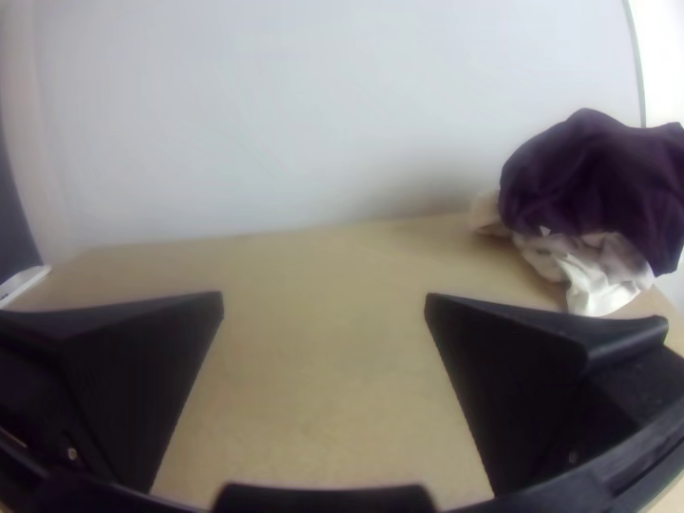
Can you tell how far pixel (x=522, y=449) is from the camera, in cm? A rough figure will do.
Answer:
about 6 cm
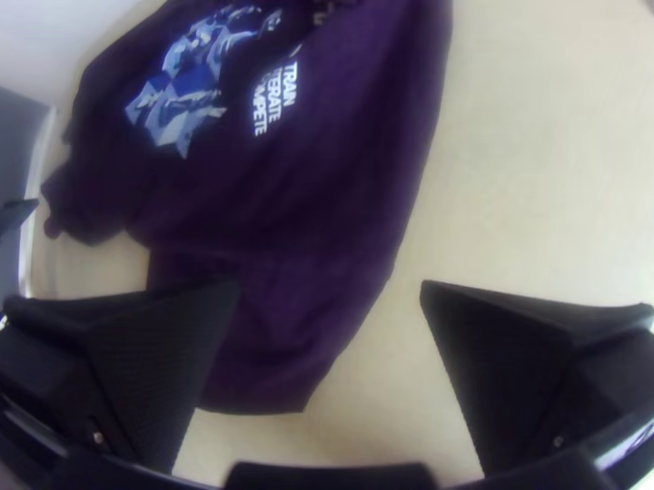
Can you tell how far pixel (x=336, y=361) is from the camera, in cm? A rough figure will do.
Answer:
about 18 cm
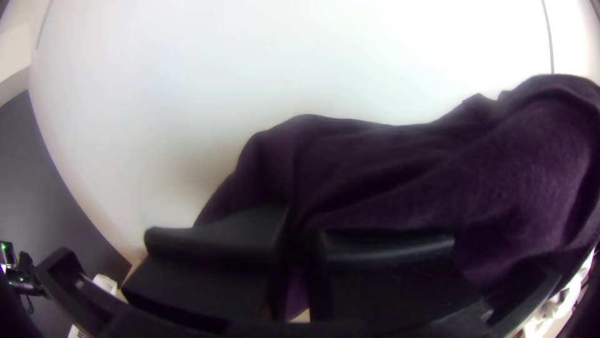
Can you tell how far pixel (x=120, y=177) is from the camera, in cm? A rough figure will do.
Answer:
about 53 cm
